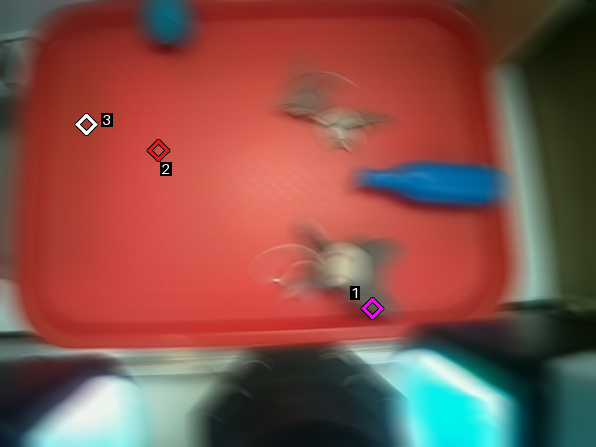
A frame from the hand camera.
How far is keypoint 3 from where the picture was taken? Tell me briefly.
12 in.

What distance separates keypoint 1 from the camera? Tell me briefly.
Its depth is about 11 in.

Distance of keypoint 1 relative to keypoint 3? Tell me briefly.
Straight line: 11 in.

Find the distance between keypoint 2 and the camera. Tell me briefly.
Close to 12 in.

